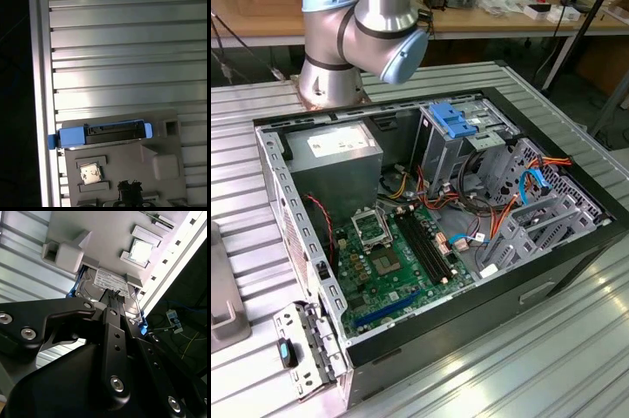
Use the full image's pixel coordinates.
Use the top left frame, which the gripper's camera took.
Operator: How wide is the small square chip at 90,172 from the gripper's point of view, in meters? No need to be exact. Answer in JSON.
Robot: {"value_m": 0.04}
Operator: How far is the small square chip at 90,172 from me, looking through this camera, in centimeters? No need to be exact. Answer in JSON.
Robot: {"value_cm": 35}
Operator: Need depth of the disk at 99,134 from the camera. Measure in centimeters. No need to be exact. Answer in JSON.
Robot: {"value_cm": 22}
